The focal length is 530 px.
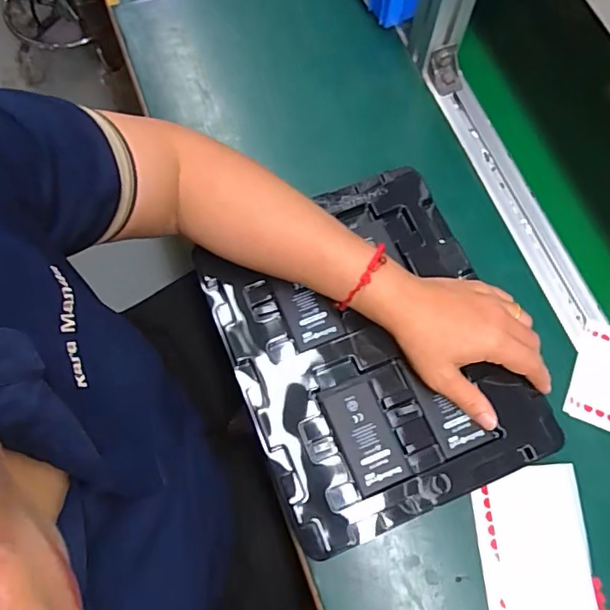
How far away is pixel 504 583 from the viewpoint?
0.423 m

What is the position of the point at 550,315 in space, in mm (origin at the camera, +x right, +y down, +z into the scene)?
(235, 10, 506)

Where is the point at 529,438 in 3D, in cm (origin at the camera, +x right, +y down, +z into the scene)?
(17.4, 10.3, 41.0)

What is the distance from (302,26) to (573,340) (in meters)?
0.450

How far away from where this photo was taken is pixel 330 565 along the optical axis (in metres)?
0.427

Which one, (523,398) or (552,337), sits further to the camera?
(552,337)

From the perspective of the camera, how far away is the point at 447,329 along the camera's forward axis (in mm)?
399

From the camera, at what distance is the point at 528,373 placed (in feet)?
1.335

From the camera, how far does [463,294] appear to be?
41.6 cm

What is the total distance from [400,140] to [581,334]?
267 mm

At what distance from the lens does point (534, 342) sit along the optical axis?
41.8cm

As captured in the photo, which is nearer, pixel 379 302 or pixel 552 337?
pixel 379 302

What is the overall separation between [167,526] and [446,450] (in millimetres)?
216

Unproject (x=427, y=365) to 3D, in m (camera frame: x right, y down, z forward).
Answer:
(0.095, 0.047, 0.407)

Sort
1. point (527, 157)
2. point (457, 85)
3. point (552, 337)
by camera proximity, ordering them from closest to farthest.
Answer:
point (552, 337), point (457, 85), point (527, 157)

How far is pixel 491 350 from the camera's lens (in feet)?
1.295

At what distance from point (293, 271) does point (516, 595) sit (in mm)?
311

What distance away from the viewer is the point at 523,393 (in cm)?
42.3

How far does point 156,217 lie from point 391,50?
357mm

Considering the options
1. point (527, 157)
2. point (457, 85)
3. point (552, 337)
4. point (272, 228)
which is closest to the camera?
point (272, 228)

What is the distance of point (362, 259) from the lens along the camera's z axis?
0.410 metres

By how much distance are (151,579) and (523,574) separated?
0.976 ft
